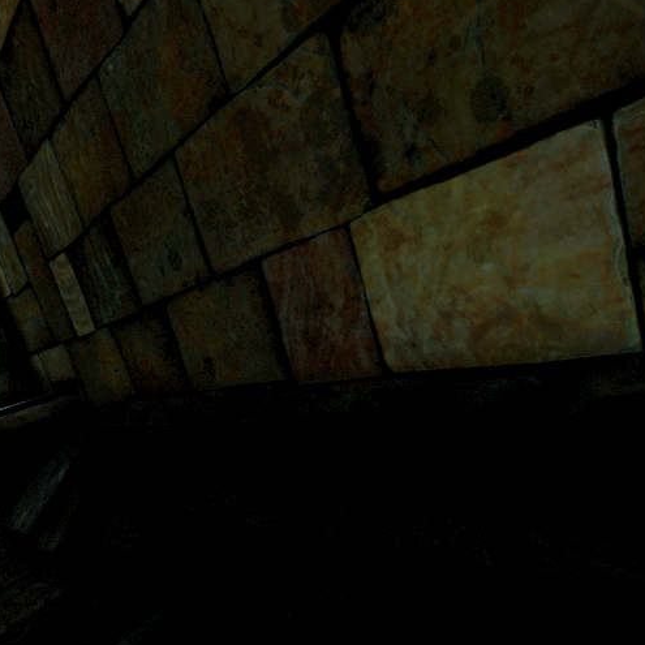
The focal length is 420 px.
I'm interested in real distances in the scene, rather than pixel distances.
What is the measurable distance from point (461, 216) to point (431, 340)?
0.26 metres

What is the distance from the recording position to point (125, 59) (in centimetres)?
136

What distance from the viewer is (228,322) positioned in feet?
4.47

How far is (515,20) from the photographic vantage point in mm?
689

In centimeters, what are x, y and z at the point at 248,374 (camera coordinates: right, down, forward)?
(-24, 17, 137)

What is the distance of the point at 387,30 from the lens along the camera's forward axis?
0.83 meters

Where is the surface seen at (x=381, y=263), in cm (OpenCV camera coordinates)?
(14, -13, 95)

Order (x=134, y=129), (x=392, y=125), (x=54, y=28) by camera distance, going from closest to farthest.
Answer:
(x=392, y=125)
(x=134, y=129)
(x=54, y=28)

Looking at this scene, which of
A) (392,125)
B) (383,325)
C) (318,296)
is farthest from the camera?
(318,296)

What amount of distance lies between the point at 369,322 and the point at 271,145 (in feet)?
1.63

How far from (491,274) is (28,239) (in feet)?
7.63

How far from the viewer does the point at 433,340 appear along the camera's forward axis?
2.97 ft

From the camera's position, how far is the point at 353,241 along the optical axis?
98 cm

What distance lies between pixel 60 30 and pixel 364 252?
4.54ft

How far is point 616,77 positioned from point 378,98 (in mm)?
414

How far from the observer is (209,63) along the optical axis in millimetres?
1145

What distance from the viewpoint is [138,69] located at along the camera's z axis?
133cm

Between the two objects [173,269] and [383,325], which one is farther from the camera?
[173,269]

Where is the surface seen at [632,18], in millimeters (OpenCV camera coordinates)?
(437, -424, 596)

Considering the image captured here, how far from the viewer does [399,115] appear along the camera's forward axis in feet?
2.78

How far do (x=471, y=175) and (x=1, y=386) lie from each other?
10.1 ft

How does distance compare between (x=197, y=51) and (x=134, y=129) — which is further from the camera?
(x=134, y=129)

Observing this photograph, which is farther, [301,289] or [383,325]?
[301,289]
